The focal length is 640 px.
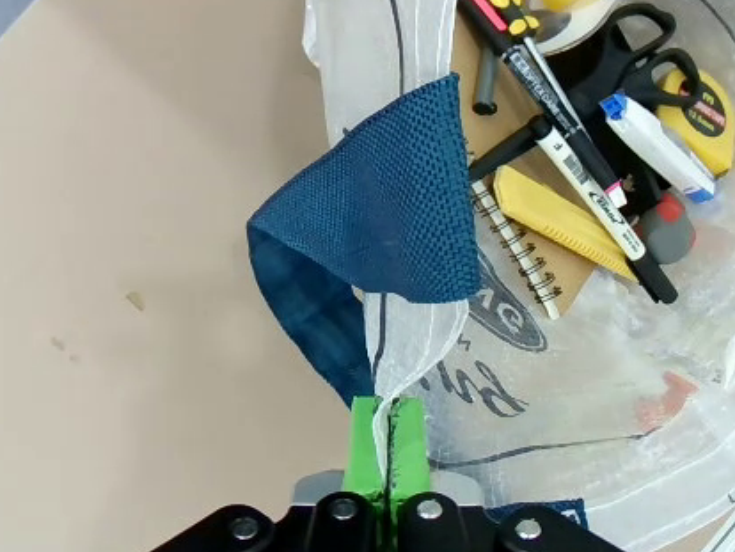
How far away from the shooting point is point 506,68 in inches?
11.67

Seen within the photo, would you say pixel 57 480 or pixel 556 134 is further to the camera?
pixel 57 480

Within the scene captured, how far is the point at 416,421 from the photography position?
0.435 ft

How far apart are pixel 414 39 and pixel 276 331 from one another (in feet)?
0.925

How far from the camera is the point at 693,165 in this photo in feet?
1.090

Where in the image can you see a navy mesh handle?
(375, 206)

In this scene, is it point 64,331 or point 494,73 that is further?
point 64,331

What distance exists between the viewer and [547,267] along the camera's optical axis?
0.300 m

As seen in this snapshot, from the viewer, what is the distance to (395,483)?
116 millimetres

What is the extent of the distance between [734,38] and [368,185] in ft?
1.024

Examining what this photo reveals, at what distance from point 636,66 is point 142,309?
31.9 centimetres

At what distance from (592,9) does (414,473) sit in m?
0.289

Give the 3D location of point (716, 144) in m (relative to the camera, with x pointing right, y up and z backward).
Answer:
(0.209, 0.077, -0.341)

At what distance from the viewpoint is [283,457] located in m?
0.375

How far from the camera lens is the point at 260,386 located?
0.372 meters

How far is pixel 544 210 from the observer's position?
28.7 cm

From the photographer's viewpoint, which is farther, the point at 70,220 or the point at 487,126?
the point at 70,220

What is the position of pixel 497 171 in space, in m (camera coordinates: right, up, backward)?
(0.058, 0.047, -0.280)
